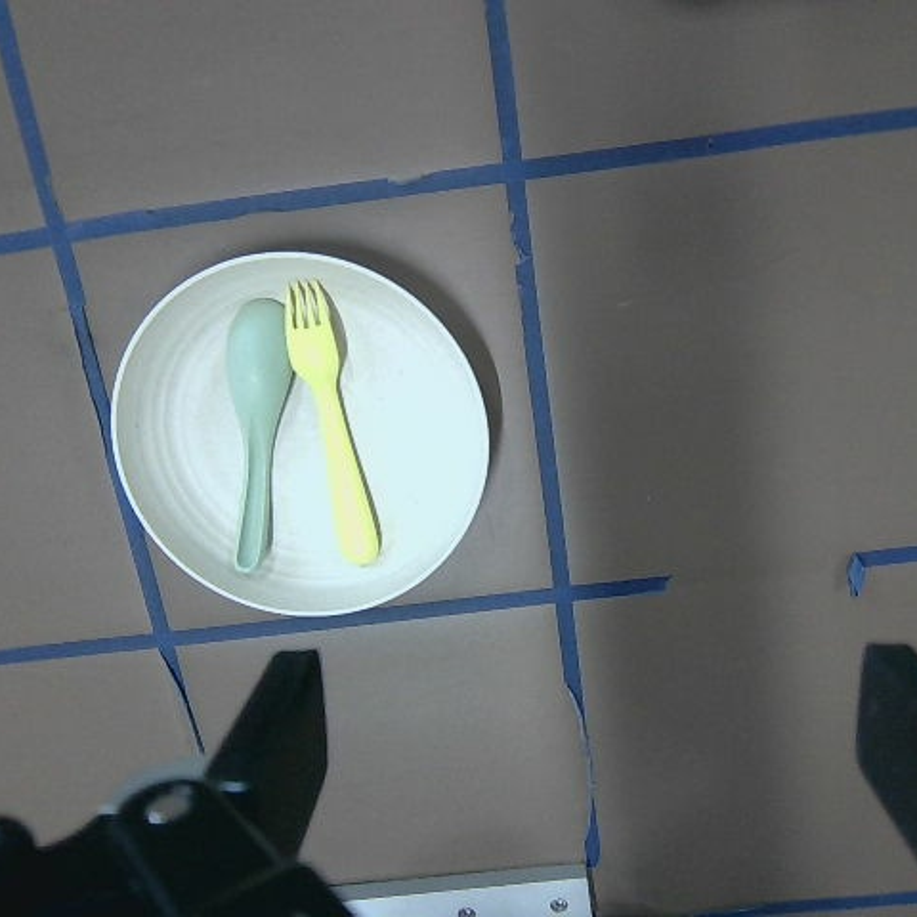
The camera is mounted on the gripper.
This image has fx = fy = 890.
> Can I get the width of the plate @ (409,392), in m?
0.195 metres.
> Give me the range from the camera to the spoon @ (256,362). In m, please.
0.460 metres.
